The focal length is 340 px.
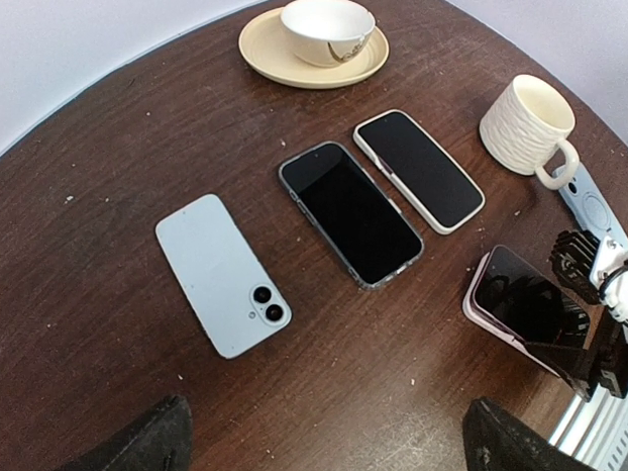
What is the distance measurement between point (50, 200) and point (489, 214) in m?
0.495

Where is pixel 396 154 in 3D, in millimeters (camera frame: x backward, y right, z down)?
(-344, 86, -86)

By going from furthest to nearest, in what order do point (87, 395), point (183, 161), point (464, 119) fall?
point (464, 119), point (183, 161), point (87, 395)

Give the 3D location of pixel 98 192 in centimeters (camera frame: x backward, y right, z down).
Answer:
(-32.0, -23.6, -4.8)

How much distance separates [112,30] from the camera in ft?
1.238

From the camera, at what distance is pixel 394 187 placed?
1.113 ft

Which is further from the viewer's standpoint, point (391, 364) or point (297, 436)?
point (391, 364)

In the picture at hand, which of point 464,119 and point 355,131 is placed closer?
point 355,131

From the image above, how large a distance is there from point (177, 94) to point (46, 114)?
222mm

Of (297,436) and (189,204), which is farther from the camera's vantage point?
(189,204)

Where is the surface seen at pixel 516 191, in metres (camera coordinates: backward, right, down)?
(-0.352, 0.239, -0.053)

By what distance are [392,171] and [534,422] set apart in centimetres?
29.2

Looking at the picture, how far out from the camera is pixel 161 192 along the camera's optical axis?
323 mm

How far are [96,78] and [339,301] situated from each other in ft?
1.550

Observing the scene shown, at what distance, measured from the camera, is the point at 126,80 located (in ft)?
1.300

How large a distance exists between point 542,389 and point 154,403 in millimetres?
359

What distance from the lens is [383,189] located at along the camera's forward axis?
1.108ft

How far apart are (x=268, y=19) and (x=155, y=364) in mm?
455

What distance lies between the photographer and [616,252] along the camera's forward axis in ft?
0.539

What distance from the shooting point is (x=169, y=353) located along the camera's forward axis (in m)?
0.259

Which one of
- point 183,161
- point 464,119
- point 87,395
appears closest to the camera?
point 87,395

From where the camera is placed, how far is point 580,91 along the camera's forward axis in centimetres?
45.8

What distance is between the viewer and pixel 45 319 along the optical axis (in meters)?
0.259
